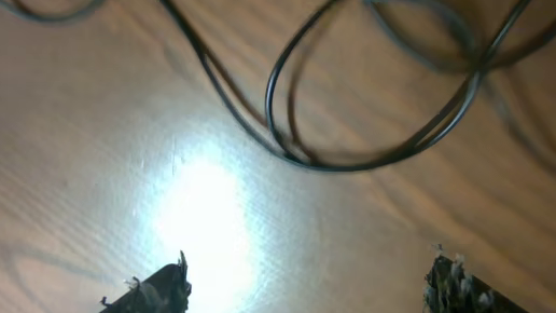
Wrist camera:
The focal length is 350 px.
distance from camera to the spot at pixel column 107, row 3 (centimeters): 24.5
the spot at pixel column 333, row 203 z-depth (centimeters): 24.0
the spot at pixel column 107, row 3 to the spot at pixel column 473, row 222 straight line (centimeters): 28.6
the spot at pixel column 209, row 259 depth estimate (centimeters): 27.1
true distance the spot at pixel column 13, row 246 to the spot at pixel column 85, row 277 (centimeters): 7.0
distance from camera to the spot at pixel column 85, row 277 (centimeters): 30.0
camera depth of the spot at pixel column 536, row 25 (centimeters): 19.3
